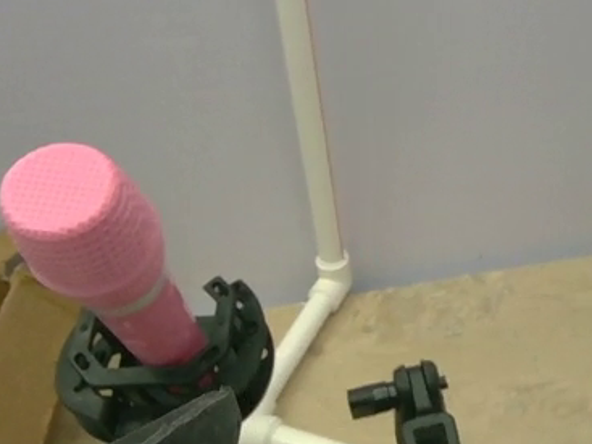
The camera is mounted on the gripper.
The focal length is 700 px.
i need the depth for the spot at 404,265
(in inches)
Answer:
28.9
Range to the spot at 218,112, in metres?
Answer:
0.639
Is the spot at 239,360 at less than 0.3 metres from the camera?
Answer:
no
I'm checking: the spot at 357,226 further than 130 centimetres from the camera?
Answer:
no
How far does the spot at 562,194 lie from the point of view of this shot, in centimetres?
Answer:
68.3
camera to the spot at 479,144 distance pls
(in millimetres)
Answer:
650
